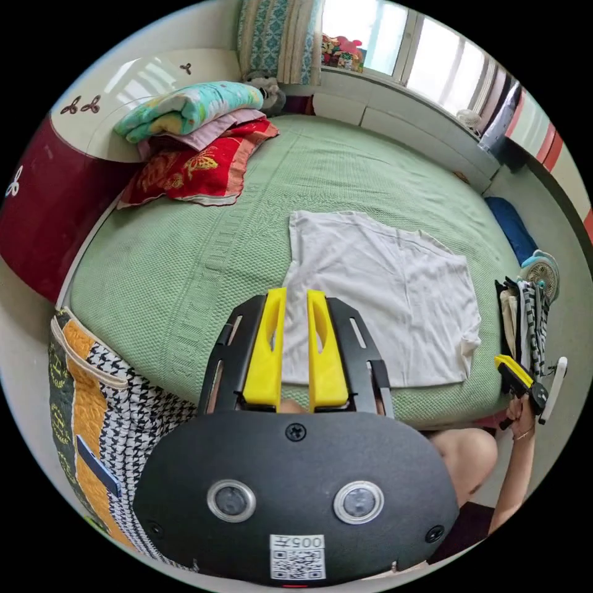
<question>Now find how far the spot at x=191, y=278 is from the spot at x=185, y=280. In m, please. Just the number.</question>
<answer>0.014</answer>
<question>What's the length of the vector from the spot at x=294, y=265 to the spot at x=317, y=231 in m? Just the number.</question>
<answer>0.101</answer>
<question>the spot at x=317, y=231 vs the spot at x=191, y=278, which is further away</question>
<answer>spot at x=317, y=231</answer>
<question>The spot at x=362, y=388 is how far from the spot at x=268, y=158 in m? Just the number.</question>
<answer>0.669</answer>
<question>Estimate the distance between the camera and the spot at x=294, y=265. In m, please. Just the number.</question>
<answer>0.309</answer>
